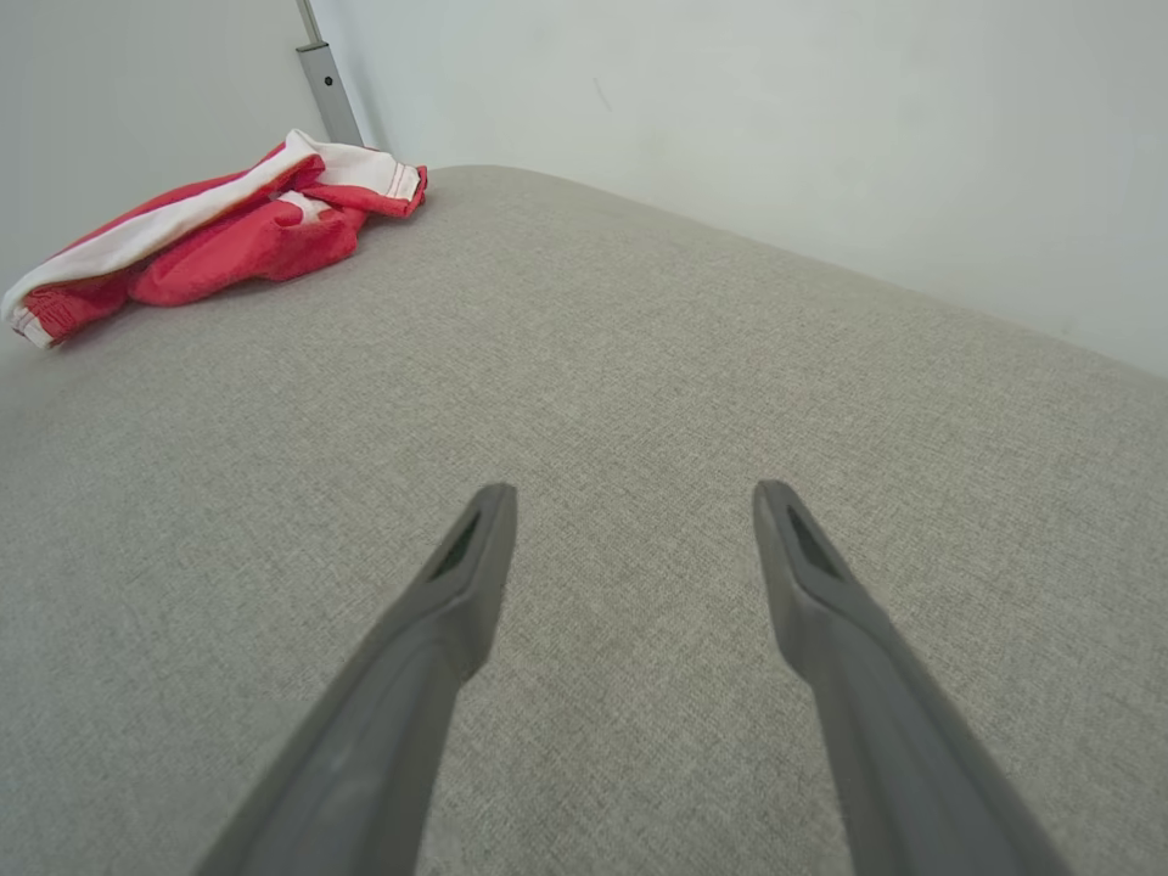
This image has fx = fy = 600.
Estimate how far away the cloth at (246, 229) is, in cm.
33.2
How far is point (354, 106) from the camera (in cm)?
87.0
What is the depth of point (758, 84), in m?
0.453
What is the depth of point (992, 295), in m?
0.418
